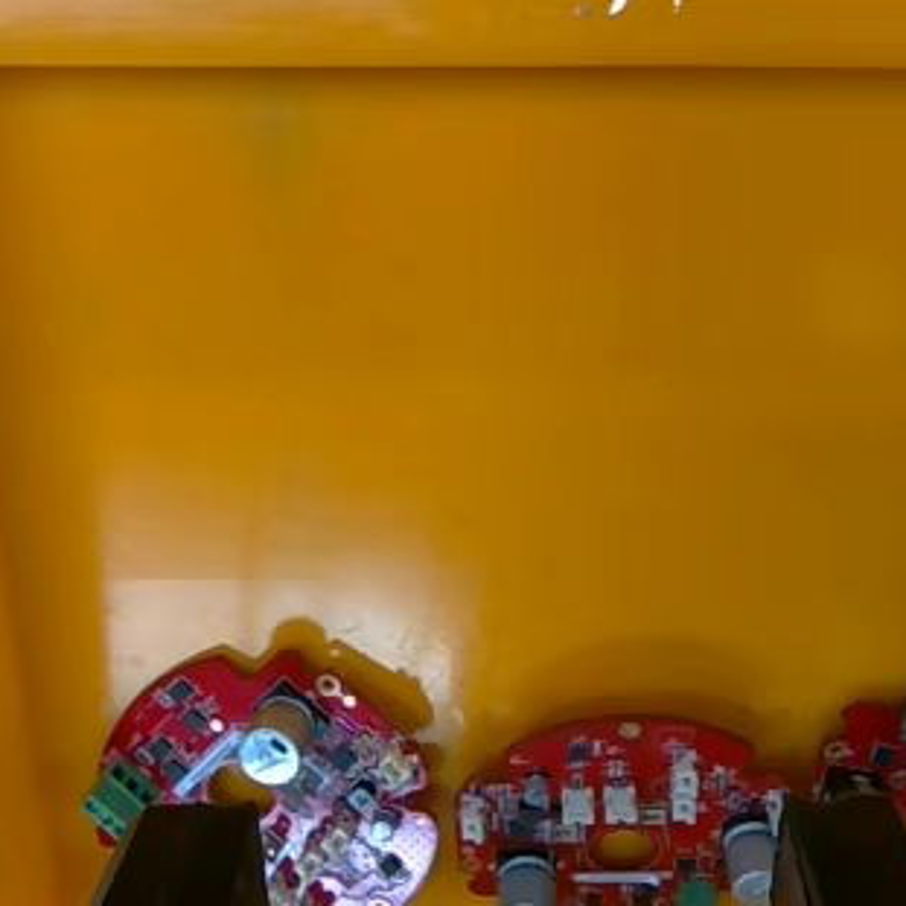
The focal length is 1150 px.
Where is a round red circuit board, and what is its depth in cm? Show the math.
Position in the image: (345, 837)
Edges: (132, 704), (422, 883)
Size in pixels = sqrt((422 - 132)^2 + (883 - 704)^2) = 341 px
Actual size ≈ 9.1 cm
Depth = focal length * actual size / size in pixels = 1150 * 9.1 / 341 = 30.7 cm
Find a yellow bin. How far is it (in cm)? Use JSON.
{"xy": [557, 152], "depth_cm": 25.3}
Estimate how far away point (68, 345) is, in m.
0.266
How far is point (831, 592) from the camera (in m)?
0.294
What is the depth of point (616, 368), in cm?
27.1
